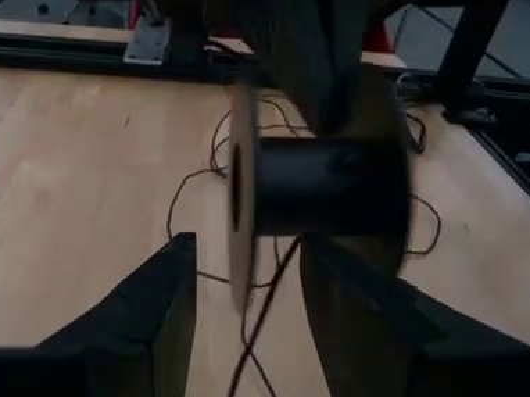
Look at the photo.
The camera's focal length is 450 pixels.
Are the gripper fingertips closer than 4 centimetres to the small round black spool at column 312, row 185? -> Yes
